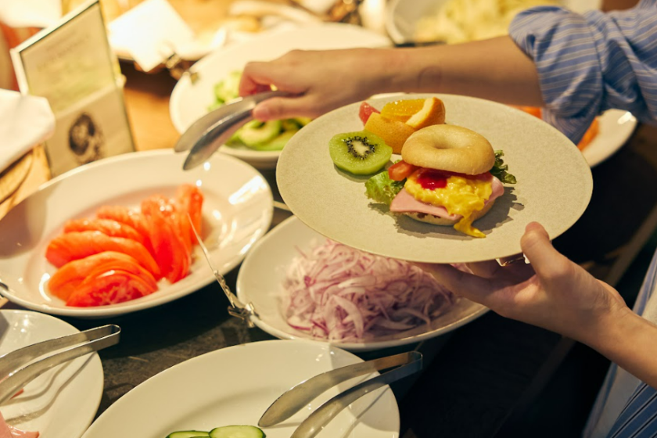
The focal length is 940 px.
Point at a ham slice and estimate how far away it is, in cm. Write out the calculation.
Position in the image: (433, 210)
Edges: (390, 209), (504, 192)
Apparent size = sqrt((504 - 390)^2 + (209 - 192)^2) = 115 px
Actual size: about 9.6 cm
Distance = focal length * actual size / apparent size = 940 * 9.6 / 115 = 78.5 cm
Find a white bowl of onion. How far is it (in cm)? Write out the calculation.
Position in the image: (342, 294)
Edges: (239, 271), (476, 317)
Apparent size = sqrt((476 - 239)^2 + (317 - 271)^2) = 241 px
Actual size: about 23.8 cm
Distance = focal length * actual size / apparent size = 940 * 23.8 / 241 = 92.8 cm
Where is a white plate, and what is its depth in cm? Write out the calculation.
Position in the image: (426, 242)
Edges: (281, 191), (590, 181)
Apparent size = sqrt((590 - 281)^2 + (191 - 181)^2) = 309 px
Actual size: about 26.6 cm
Distance = focal length * actual size / apparent size = 940 * 26.6 / 309 = 80.9 cm
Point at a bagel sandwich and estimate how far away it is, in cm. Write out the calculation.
Position in the image: (443, 177)
Edges: (365, 185), (512, 176)
Apparent size = sqrt((512 - 365)^2 + (185 - 176)^2) = 147 px
Actual size: about 12.5 cm
Distance = focal length * actual size / apparent size = 940 * 12.5 / 147 = 79.9 cm
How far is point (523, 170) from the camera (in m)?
0.826
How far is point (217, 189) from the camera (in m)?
1.081
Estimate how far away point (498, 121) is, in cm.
87.8
